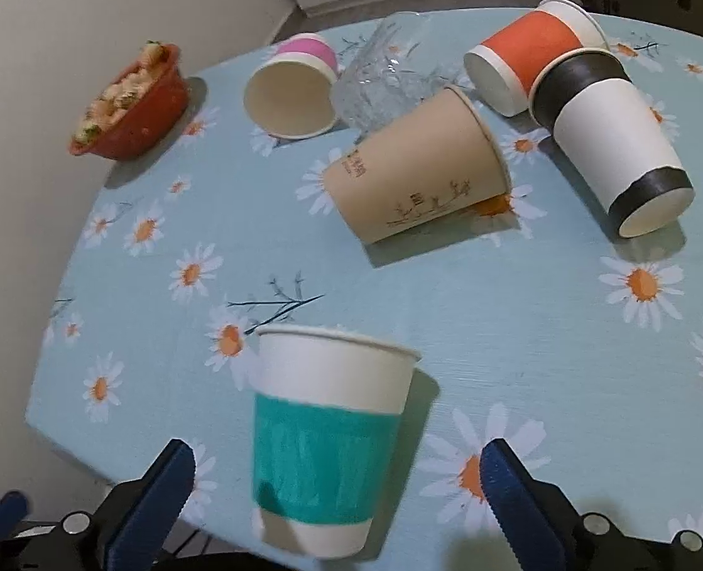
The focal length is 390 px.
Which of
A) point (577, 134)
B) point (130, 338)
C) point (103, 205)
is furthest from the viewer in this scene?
point (103, 205)

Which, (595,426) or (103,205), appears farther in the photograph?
(103,205)

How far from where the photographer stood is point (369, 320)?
8.53 inches

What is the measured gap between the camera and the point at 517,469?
8.8 cm

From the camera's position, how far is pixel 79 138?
36.7cm

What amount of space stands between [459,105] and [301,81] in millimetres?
138

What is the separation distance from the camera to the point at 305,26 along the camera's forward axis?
4.374 feet

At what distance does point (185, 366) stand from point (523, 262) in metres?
0.228

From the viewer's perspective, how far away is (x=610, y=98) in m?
0.150

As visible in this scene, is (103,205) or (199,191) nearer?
(199,191)

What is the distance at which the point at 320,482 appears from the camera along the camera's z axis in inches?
5.16

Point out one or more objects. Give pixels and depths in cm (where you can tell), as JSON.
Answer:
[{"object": "light-blue daisy-print cloth", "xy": [559, 328], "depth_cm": 17.7}, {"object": "teal band", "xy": [333, 441]}]

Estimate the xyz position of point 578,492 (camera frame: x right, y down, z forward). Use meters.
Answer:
(0.110, 0.092, 0.140)

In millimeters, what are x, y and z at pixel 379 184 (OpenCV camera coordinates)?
(14, -51, 191)

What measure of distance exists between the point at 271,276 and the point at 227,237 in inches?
2.45

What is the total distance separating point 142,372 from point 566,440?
29.0cm

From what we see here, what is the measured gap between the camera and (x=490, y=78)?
221mm

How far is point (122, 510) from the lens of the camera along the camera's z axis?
0.066 metres
